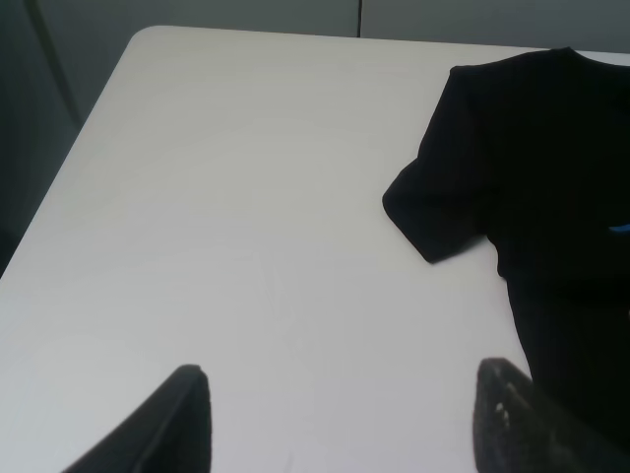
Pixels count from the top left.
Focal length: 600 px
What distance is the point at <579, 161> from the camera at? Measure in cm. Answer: Somewhere near 52.3 centimeters.
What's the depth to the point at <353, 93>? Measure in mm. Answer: The depth is 602 millimeters.
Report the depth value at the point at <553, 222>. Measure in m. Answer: Around 0.483 meters.
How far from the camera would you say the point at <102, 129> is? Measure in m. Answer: That's 0.561 meters.
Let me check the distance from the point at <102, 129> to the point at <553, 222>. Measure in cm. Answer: About 40.6 centimeters, straight-line.
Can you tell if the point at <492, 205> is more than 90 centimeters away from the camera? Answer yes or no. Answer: No.
